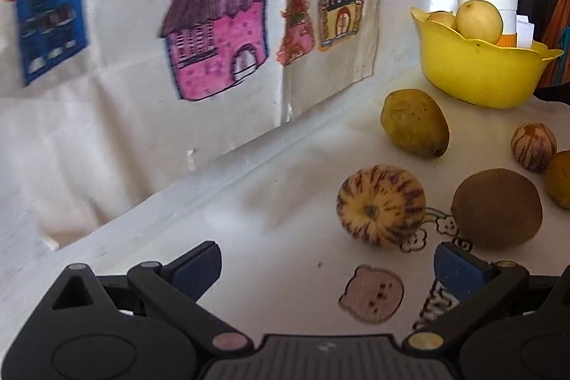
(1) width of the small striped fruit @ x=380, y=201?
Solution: Approximately 50 millimetres
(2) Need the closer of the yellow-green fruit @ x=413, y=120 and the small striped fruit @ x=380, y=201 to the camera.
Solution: The small striped fruit
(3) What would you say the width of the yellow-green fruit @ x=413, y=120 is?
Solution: Approximately 64 millimetres
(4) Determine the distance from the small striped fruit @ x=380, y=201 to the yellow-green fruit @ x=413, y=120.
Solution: Approximately 119 millimetres
